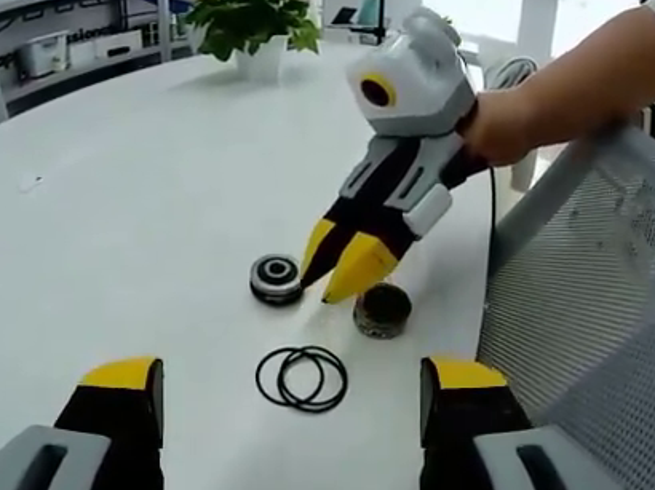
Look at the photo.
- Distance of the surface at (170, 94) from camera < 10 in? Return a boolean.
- false
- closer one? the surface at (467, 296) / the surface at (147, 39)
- The surface at (467, 296) is nearer.
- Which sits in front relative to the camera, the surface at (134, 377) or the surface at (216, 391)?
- The surface at (134, 377) is in front.
